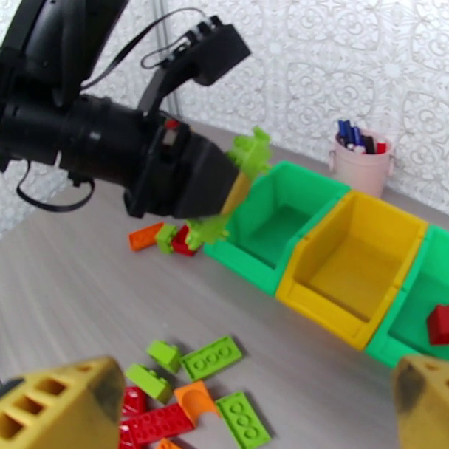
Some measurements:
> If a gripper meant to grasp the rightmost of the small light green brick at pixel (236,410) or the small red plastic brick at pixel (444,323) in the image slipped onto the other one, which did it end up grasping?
the small light green brick
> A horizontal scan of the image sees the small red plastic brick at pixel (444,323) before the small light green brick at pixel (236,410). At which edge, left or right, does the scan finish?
left
